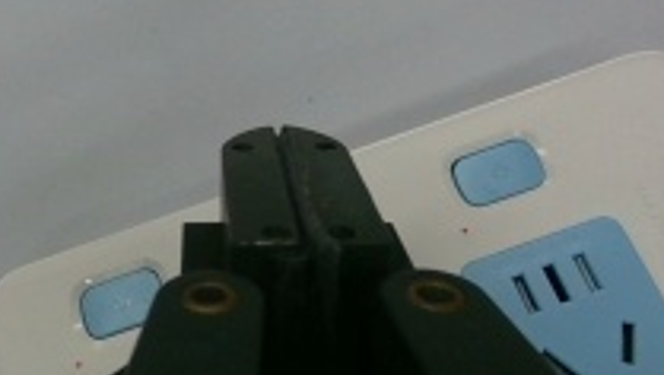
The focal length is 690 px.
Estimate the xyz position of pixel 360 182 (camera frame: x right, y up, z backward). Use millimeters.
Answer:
(4, 1, -97)

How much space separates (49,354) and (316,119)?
0.092 m

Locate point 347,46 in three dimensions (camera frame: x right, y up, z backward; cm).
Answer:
(0.4, 4.1, -19.9)

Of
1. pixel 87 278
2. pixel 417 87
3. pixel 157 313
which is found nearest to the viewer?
pixel 157 313

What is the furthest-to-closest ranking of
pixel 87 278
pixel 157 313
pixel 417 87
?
pixel 417 87 > pixel 87 278 > pixel 157 313

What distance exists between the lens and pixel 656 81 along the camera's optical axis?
0.161 metres

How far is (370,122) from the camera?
191 millimetres

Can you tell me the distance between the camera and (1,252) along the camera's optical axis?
0.177 meters

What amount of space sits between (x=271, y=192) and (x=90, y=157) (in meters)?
0.111

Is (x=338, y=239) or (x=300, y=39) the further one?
(x=300, y=39)

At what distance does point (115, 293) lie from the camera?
145 millimetres

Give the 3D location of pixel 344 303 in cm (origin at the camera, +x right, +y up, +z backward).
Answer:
(0.1, -1.3, -8.2)

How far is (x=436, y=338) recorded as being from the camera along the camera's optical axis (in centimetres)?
6.9

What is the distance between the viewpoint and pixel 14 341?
0.141 meters

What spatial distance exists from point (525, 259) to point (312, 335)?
0.076 meters

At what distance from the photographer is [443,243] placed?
0.148 m

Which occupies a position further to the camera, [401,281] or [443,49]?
[443,49]

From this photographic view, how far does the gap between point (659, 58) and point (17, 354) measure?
154mm

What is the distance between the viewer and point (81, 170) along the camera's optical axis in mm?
185

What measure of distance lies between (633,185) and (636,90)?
0.022 meters

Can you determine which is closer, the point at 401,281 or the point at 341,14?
the point at 401,281

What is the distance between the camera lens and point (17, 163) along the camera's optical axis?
0.186 meters
